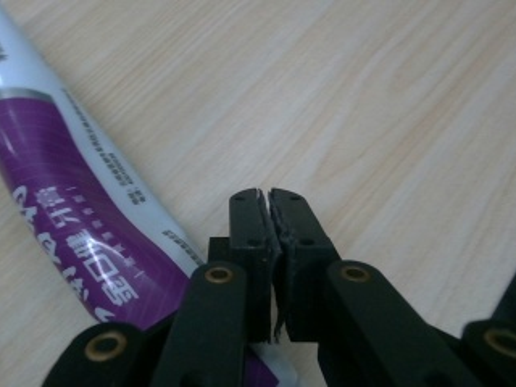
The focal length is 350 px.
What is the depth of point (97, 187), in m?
0.107
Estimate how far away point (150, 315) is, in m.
0.081
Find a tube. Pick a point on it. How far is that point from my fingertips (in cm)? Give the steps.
Where the fingertips would meet: at (266, 216), depth ≈ 11.4 cm
Tube: at (57, 186), depth ≈ 10.2 cm
Forward = object depth − fingertip depth = 10.2 − 11.4 = -1.2 cm
Right of the fingertips ≈ -6.2 cm
Down from the fingertips ≈ -1.0 cm
Straight-line distance = √(forward² + right² + down²) = √((-1.2)² + (-6.2)² + (-1.0)²) = 6.4 cm
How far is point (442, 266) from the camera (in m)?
0.114
